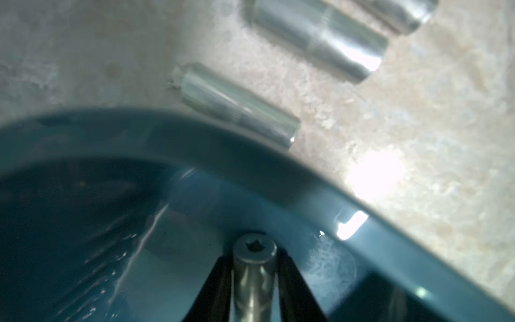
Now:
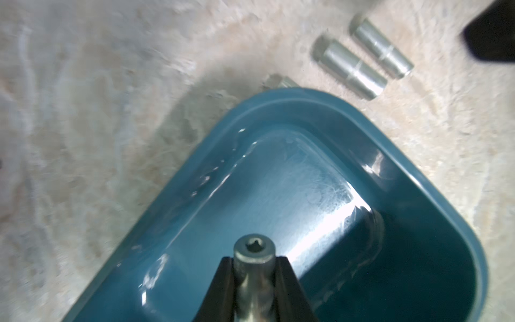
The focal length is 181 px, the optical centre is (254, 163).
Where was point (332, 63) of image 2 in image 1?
[275, 24]
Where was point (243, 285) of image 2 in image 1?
moved
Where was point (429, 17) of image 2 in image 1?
out of view
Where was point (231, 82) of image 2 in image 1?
[120, 89]
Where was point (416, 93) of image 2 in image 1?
[443, 56]
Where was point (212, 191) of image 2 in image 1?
[132, 261]
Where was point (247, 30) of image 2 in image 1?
out of view
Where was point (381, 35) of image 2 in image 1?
out of view
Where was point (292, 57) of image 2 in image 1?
[210, 26]
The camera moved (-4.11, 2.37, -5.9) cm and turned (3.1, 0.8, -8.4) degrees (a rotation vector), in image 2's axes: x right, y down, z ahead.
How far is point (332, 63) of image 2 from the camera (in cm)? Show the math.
Same point in image 1: (275, 24)
Lens distortion: small, but non-square pixels can throw off triangulation
Depth ≈ 12.8 cm
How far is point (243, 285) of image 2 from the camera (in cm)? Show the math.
Same point in image 1: it moved, so can't triangulate
Depth ≈ 7.4 cm
